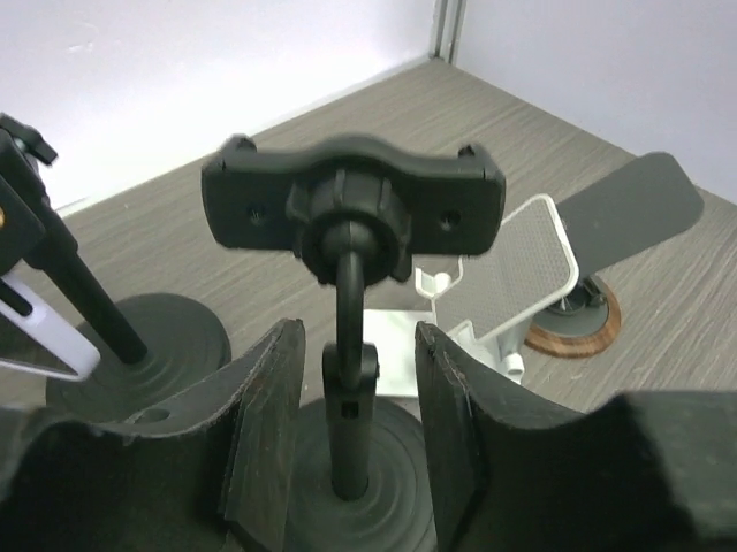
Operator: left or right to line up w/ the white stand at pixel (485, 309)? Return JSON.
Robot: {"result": "right"}
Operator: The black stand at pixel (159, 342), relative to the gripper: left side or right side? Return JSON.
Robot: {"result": "left"}
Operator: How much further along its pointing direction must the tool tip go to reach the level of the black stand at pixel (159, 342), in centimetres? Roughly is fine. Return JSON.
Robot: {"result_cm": 7}
